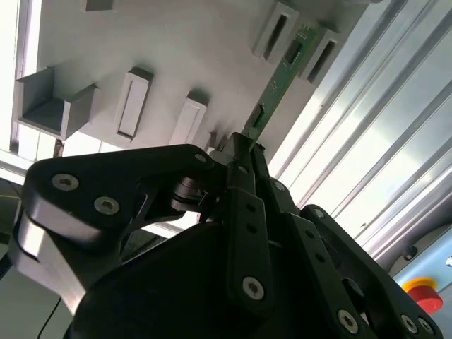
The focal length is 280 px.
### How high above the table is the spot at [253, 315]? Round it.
About 19 cm

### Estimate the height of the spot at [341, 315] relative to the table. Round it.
About 19 cm

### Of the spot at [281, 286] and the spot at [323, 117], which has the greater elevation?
The spot at [281, 286]

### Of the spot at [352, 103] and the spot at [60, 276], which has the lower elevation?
The spot at [352, 103]

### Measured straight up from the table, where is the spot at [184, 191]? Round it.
About 14 cm

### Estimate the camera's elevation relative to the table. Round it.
About 22 cm

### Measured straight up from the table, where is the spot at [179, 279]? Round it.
About 18 cm

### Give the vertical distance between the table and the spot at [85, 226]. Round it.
About 18 cm

